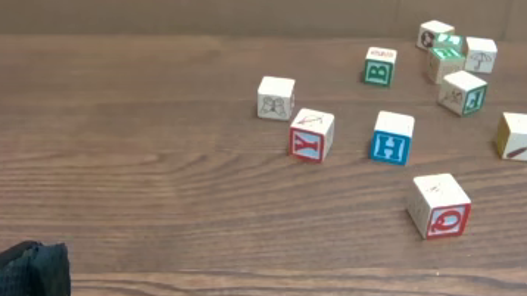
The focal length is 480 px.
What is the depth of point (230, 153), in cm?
40.0
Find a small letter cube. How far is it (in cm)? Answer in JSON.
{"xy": [523, 128], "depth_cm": 39.1}
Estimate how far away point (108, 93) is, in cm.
48.0
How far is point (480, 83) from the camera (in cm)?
45.5
